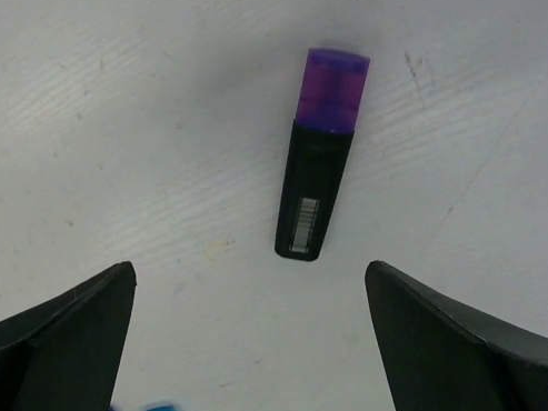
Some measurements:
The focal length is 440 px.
(1) What's the camera depth reading for the spot at (362, 167)?
Solution: 21.3 centimetres
(2) Give me the range from the camera to the black barrel seen at (312, 193).
Solution: 20.6 centimetres
(3) What depth would a depth sensor at the camera report for the spot at (529, 410)?
Solution: 6.6 centimetres
(4) The purple cap seen at (336, 87) is how far from the camera?
Solution: 18.3 centimetres
